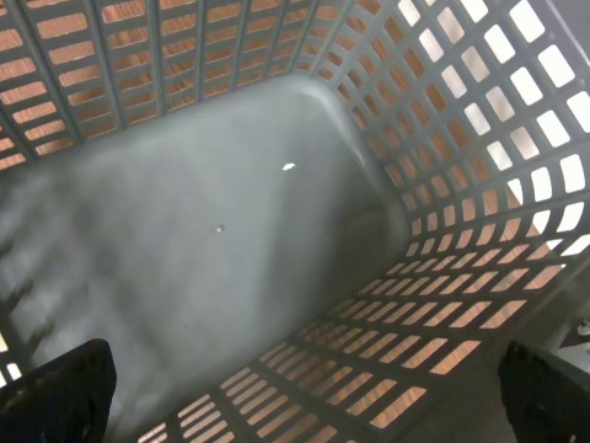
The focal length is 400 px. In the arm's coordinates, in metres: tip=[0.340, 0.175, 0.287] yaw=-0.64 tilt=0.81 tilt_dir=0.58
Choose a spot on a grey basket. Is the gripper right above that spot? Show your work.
Grey basket: pixel (498, 185)
Spot straight below the gripper: (191, 346)
Error right in the image ≈ 0.232 m
Error up in the image ≈ 0.137 m
Image right, in the arm's axes = (cos(yaw), sin(yaw)) = (cos(-0.64), sin(-0.64)) = (0.802, -0.597)
Image up, in the arm's axes = (-sin(yaw), cos(yaw)) = (0.597, 0.802)
Move = error right × image right + error up × image up = 0.232 × (0.802, -0.597) + 0.137 × (0.597, 0.802) = (0.268, -0.029) m
Target = tip + move = (0.340, 0.175) + (0.268, -0.029) = (0.608, 0.146) m
Distance to move = √(0.268² + (-0.029)²) = 0.270 m
Lined up (within 0.02 m)? 0.270 ≥ 0.02, so no
